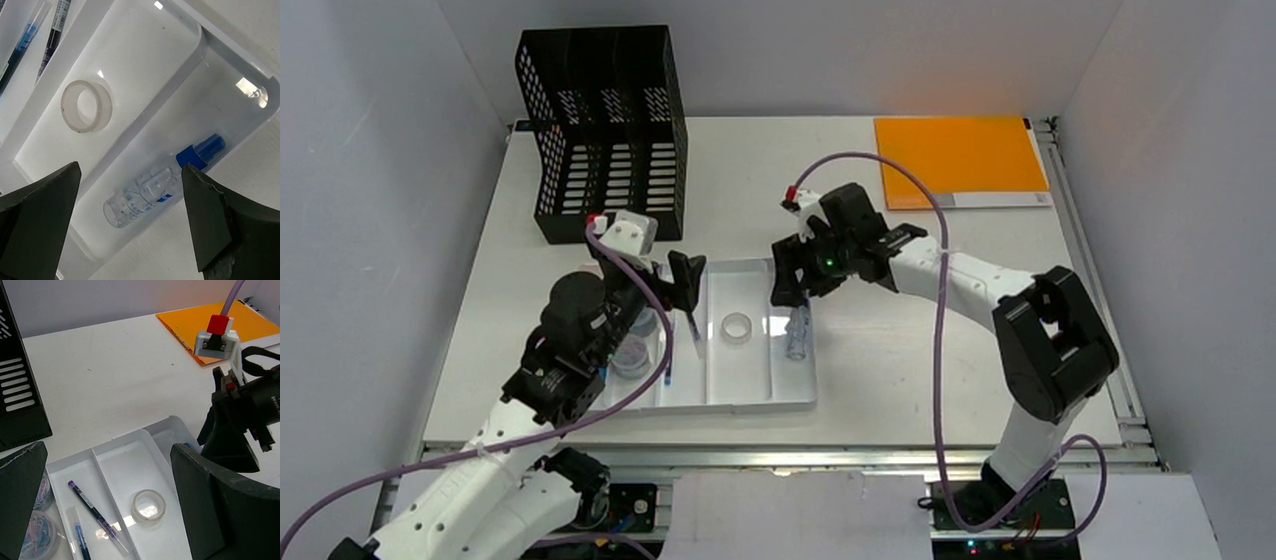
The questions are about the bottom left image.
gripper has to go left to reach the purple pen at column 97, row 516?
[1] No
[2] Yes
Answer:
2
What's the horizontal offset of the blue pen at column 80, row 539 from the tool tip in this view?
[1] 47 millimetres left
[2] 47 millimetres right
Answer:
1
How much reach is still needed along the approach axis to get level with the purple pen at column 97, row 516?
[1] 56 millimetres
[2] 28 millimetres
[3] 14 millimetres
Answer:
2
